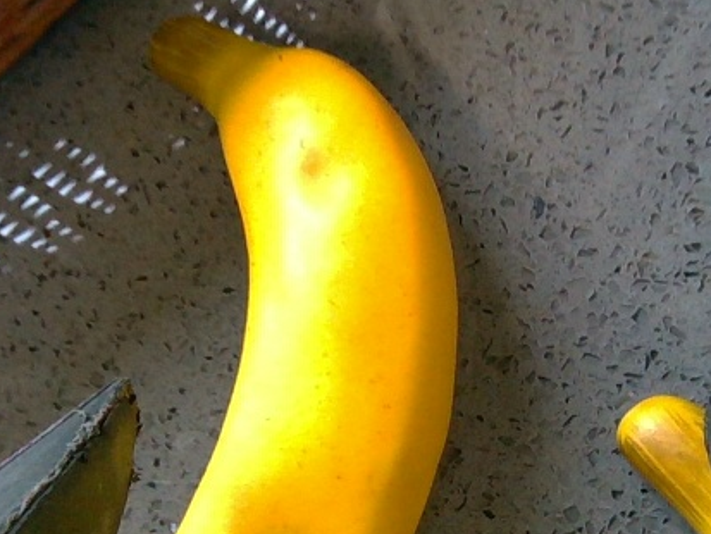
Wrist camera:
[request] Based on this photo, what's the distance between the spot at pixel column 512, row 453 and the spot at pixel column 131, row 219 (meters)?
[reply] 0.104 meters
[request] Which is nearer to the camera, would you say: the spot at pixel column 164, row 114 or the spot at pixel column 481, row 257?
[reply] the spot at pixel column 481, row 257
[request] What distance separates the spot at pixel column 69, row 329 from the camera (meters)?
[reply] 0.167 meters
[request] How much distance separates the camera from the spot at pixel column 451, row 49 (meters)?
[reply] 0.156 meters
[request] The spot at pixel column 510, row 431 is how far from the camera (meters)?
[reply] 0.140 meters
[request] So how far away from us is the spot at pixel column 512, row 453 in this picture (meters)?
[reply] 0.139 meters
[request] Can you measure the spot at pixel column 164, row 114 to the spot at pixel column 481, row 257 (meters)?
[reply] 0.086 meters
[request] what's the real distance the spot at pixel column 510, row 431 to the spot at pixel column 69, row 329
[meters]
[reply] 0.106 meters
